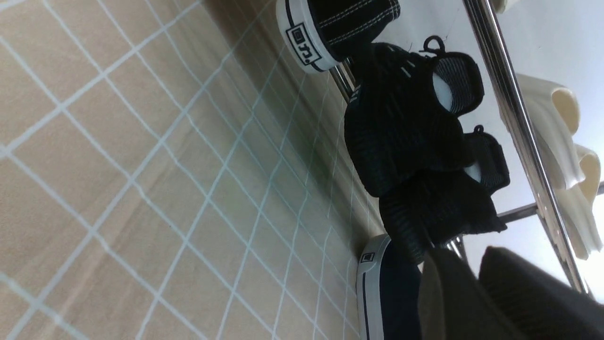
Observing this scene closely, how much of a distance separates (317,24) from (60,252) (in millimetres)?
224

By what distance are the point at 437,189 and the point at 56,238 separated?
0.992 feet

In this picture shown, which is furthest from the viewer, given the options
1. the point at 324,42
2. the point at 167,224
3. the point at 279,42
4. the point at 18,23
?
the point at 279,42

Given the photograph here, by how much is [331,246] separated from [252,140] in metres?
0.14

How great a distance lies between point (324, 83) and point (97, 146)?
1.423 feet

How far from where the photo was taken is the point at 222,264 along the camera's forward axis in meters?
0.27

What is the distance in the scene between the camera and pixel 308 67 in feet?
1.09

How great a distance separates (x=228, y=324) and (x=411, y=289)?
0.836 feet

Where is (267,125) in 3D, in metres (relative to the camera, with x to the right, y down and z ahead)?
(-0.034, -0.046, 0.395)

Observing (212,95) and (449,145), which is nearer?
(212,95)

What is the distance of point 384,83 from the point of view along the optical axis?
1.278ft

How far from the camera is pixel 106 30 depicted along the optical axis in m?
0.25

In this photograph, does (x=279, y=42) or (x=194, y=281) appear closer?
(x=194, y=281)

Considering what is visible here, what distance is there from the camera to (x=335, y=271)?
0.41 meters

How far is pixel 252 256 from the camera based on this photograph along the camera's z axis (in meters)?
0.30

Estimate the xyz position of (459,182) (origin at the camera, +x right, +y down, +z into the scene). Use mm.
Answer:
(138, 6, 379)

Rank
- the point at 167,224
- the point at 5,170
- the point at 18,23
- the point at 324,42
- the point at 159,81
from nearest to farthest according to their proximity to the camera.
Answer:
the point at 5,170
the point at 18,23
the point at 167,224
the point at 159,81
the point at 324,42

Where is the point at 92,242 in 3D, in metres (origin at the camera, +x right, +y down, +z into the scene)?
(-0.095, 0.030, 0.193)

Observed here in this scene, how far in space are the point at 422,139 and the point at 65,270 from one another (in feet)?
0.93

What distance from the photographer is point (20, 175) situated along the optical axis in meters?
0.17

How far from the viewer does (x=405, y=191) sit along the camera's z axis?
0.39m

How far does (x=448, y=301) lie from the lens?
0.298ft

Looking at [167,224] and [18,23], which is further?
[167,224]
